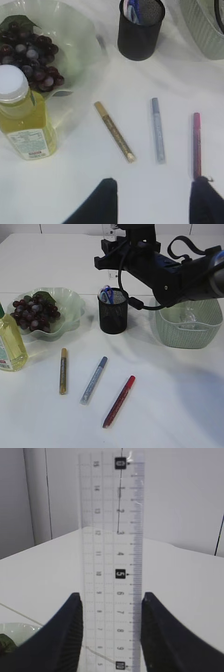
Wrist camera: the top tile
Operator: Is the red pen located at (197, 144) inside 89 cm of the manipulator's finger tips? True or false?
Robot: True.
